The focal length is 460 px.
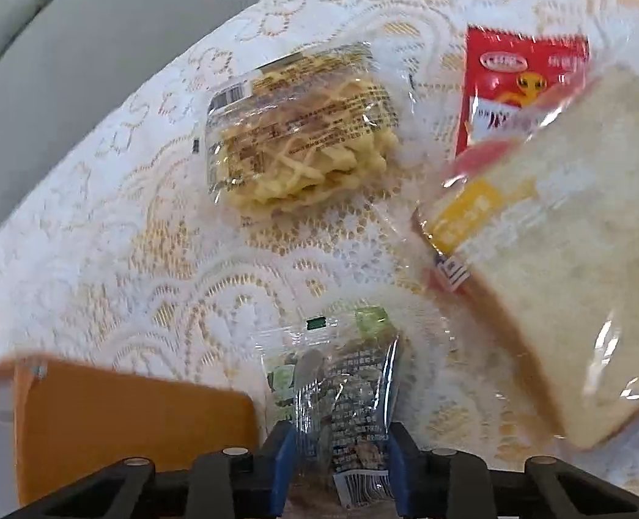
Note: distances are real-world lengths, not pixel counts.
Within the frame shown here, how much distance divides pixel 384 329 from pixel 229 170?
0.106 metres

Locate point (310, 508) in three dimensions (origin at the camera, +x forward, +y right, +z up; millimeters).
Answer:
(166, -5, -101)

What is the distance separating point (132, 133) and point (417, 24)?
0.207m

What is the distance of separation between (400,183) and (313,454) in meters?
0.122

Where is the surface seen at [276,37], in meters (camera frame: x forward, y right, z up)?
(0.276, -0.030, 0.148)

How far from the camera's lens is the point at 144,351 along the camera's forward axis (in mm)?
232

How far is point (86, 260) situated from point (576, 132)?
28.8 cm

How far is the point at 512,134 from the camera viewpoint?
0.487 ft

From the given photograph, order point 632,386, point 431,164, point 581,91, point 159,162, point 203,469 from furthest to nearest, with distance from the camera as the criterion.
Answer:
1. point 159,162
2. point 431,164
3. point 581,91
4. point 632,386
5. point 203,469

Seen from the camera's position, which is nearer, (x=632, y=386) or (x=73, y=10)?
(x=632, y=386)

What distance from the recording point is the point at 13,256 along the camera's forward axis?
13.25 inches

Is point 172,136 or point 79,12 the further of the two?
point 79,12

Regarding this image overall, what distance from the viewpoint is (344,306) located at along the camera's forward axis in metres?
0.191

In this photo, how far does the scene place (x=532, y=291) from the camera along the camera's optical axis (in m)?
0.133

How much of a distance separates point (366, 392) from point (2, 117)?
0.592m

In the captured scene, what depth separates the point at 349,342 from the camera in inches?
6.19

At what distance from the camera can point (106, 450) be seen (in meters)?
0.111

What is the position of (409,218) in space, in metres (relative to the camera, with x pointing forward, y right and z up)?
(0.193, 0.039, 0.018)

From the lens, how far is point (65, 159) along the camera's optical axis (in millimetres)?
344

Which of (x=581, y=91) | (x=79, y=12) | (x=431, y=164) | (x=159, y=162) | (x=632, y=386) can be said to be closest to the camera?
(x=632, y=386)

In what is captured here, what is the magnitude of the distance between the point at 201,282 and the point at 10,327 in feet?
0.686

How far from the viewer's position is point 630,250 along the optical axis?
122 mm

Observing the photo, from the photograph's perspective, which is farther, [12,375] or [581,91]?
[581,91]
